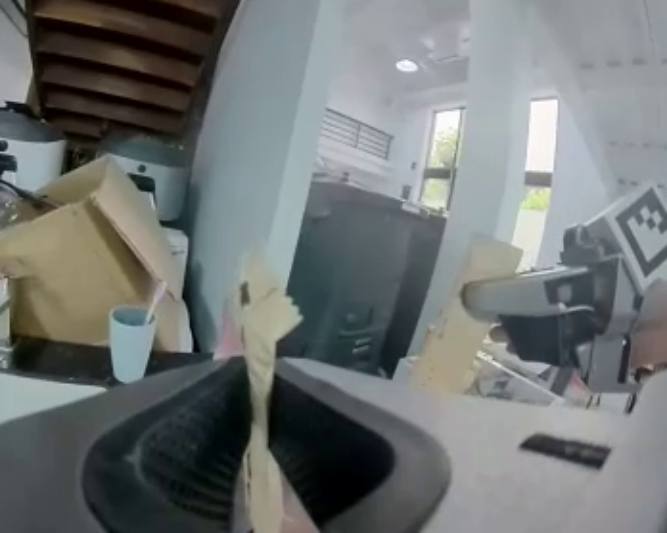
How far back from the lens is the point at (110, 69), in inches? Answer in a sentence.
The z-distance from the camera to the point at (110, 69) is 54 in.
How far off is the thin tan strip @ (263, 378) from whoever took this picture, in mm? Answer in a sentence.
The distance between the lens and the thin tan strip @ (263, 378) is 101 mm.
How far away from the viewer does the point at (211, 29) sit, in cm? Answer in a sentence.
In this image, the depth of the point at (211, 29) is roughly 134 cm.
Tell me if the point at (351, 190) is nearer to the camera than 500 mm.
No.
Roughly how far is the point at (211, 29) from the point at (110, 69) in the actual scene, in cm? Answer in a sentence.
The point at (211, 29) and the point at (110, 69) sit about 86 cm from each other.
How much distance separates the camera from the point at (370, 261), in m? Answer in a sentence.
Relative to the camera, the point at (370, 261) sits at a depth of 1.18 m.
